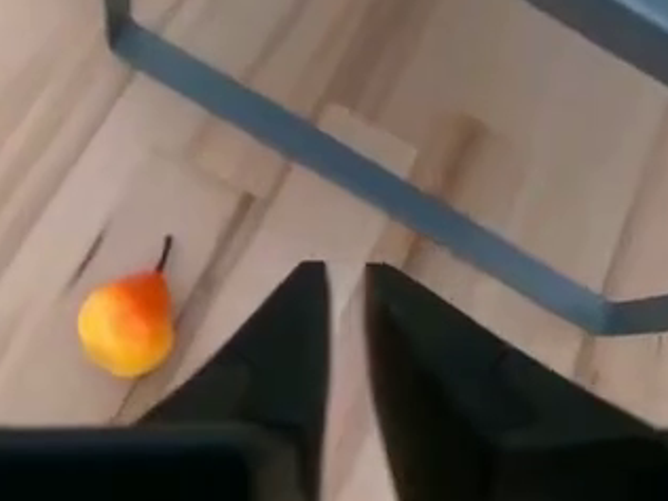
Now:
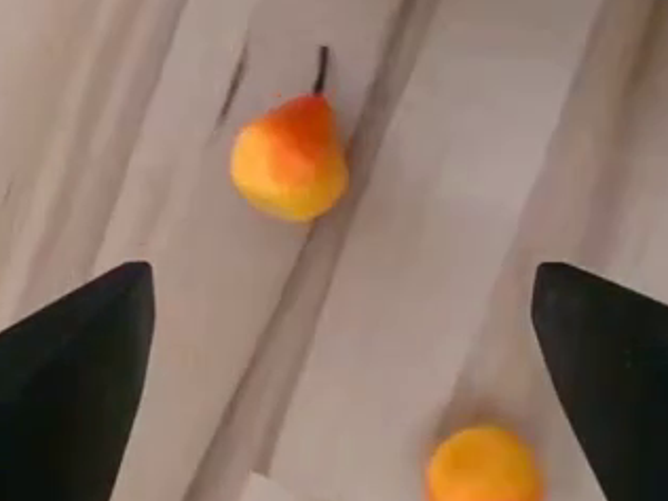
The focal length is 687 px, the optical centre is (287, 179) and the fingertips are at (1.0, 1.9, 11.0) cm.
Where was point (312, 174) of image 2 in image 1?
[146, 337]
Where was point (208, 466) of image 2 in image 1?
out of view
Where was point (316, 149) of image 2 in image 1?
[152, 316]
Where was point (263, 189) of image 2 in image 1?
[103, 344]
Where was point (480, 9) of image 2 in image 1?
[294, 228]
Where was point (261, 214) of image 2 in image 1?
[94, 366]
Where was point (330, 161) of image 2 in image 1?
[162, 329]
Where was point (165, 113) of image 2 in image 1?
[27, 267]
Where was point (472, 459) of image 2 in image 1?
out of view
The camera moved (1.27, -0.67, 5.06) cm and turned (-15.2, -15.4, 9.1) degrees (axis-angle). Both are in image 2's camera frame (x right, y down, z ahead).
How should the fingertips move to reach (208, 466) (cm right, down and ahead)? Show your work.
Match in image 1: out of view, so can't triangulate
Depth ≈ 20.6 cm
Right of the camera = (x - centre x) * depth / focal length = (208 - 287) * 20.6 / 687 = -2.4 cm
Down from the camera = (y - centre y) * depth / focal length = (466 - 179) * 20.6 / 687 = 8.6 cm
From the fingertips = (right, down, depth) - fingertips = (-2.4, 8.6, 20.6) - (1.0, 1.9, 11.0) = (-3.4, 6.7, 9.6) cm
Between the fingers? no
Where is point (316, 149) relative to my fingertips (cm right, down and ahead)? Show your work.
Match in image 1: (152, 316)
Lens distortion: small
With the camera's turn undone = (152, 316) rotated by (15.2, 15.4, -9.1) degrees = (348, 135)
Parallax in x = 348 - 316 = 32 px
Pixels from centre = 348 - 287 = 61 px
Depth = (focal length * move right - pixels from centre * move ahead) / parallax = (687 * 1.27 - 61 * 5.06) / 32 = (872.49 - 308.66) / 32 = 563.83 / 32 = 17.6 cm
Right of the camera = (x - centre x) * depth / focal length = (316 - 287) * 17.6 / 687 = 0.7 cm
Down from the camera = (y - centre y) * depth / focal length = (149 - 179) * 17.6 / 687 = -0.8 cm
From the fingertips = (right, down, depth) - fingertips = (0.7, -0.8, 17.6) - (1.0, 1.9, 11.0) = (-0.3, -2.7, 6.6) cm
Between the fingers? no
